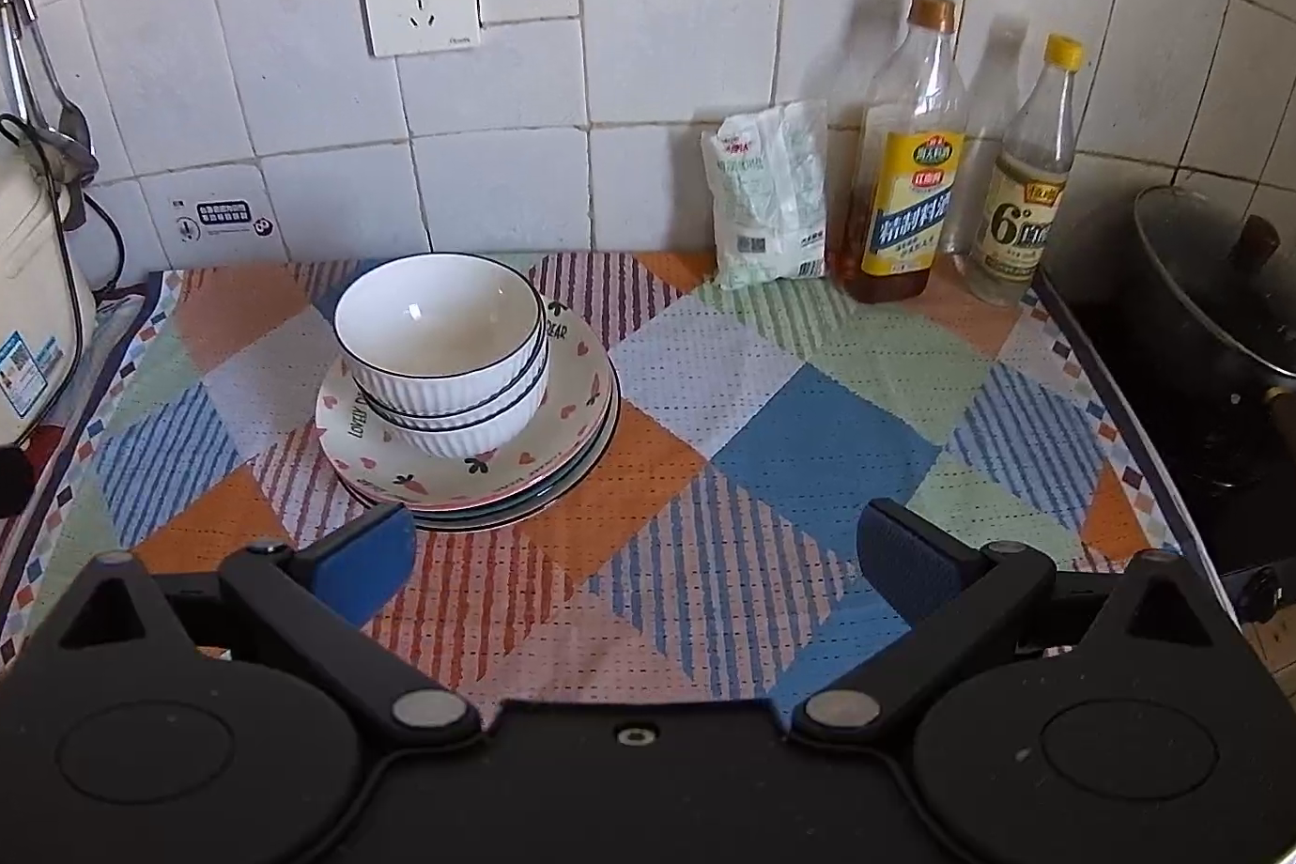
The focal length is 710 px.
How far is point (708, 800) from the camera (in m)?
0.048
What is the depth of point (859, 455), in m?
0.441
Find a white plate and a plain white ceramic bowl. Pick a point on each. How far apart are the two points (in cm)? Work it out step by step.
White plate: at (361, 442), depth ≈ 40.7 cm
Plain white ceramic bowl: at (434, 331), depth ≈ 38.7 cm
Difference in the image plane ≈ 8.6 cm
Depth difference = 40.7 - 38.7 = 2.0 cm
Distance = √(difference in the image plane² + depth difference²) = √(8.6² + 2.0²) = 8.8 cm
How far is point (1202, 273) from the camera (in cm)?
47.7
